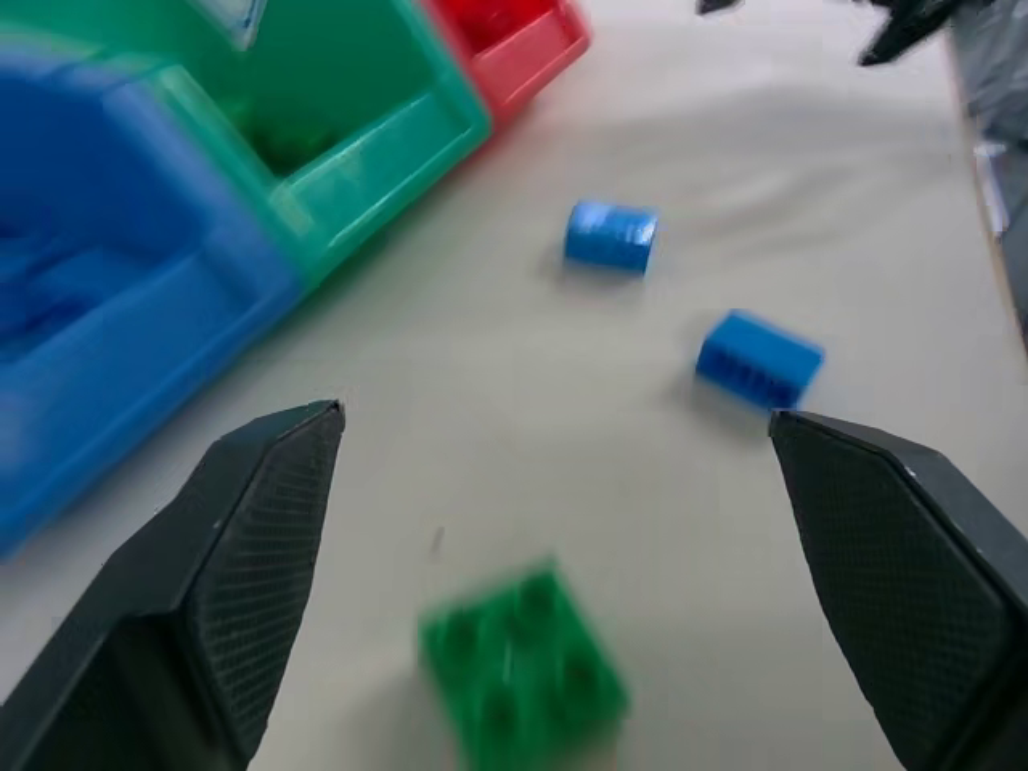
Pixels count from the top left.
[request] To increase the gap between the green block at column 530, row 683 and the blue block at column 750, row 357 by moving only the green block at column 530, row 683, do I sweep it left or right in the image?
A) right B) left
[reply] B) left
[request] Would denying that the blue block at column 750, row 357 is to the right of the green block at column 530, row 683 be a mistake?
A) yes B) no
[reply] A) yes
